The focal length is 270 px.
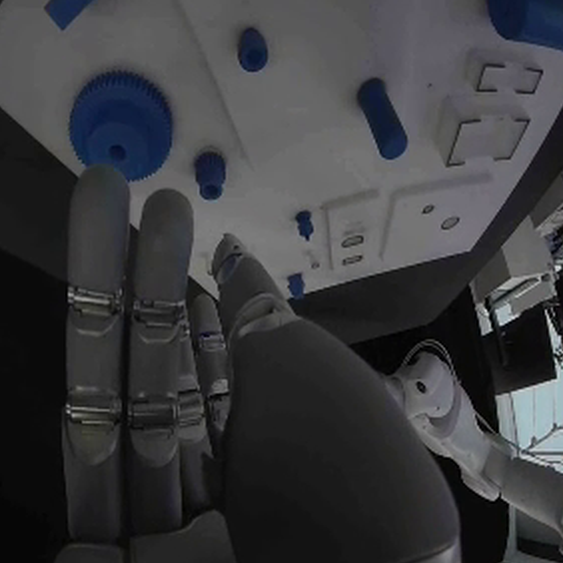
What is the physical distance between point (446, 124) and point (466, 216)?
13.9 centimetres

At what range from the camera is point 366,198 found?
0.23 m

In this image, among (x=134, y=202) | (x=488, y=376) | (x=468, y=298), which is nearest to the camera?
(x=134, y=202)

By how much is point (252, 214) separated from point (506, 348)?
170.9cm

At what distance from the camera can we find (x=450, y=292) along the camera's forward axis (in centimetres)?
51.1

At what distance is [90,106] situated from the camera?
0.11m

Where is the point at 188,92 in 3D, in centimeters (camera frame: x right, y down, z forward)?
(-5.0, -8.8, 13.7)

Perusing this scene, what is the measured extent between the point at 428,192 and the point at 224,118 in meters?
0.19

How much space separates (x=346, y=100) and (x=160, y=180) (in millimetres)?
130

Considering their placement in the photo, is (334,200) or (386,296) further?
(386,296)

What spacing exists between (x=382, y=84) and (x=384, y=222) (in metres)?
0.15

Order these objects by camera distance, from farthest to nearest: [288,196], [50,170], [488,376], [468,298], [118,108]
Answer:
[468,298]
[488,376]
[288,196]
[50,170]
[118,108]

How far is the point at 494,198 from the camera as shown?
0.25 metres

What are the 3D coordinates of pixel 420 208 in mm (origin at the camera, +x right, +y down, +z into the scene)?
(138, -62, 250)

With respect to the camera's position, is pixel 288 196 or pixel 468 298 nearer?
pixel 288 196

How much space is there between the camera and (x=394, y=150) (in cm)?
12.9

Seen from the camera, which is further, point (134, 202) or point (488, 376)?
point (488, 376)

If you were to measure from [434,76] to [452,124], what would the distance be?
0.03 meters

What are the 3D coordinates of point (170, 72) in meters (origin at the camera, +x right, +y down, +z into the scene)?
(-0.057, -0.092, 0.124)

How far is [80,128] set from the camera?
0.12 metres

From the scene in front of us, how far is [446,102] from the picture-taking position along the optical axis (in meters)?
0.16

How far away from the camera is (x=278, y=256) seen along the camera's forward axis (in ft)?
0.98

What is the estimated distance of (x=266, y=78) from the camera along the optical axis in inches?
5.05
